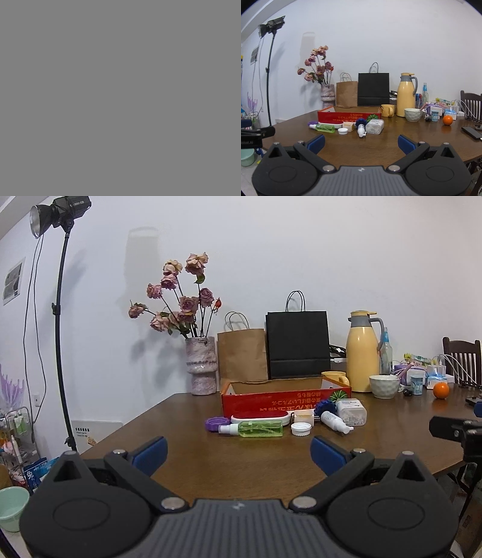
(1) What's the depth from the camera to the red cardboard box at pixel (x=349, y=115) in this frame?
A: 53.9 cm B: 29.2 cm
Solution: A: 53.9 cm
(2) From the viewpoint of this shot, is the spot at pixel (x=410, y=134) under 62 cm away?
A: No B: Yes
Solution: B: Yes
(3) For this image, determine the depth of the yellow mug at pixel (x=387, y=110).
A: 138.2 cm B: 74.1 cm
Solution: B: 74.1 cm
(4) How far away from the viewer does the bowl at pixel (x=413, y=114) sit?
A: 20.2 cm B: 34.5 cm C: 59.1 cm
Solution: C: 59.1 cm
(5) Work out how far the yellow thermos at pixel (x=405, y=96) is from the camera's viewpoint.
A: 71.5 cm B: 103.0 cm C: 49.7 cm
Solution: A: 71.5 cm
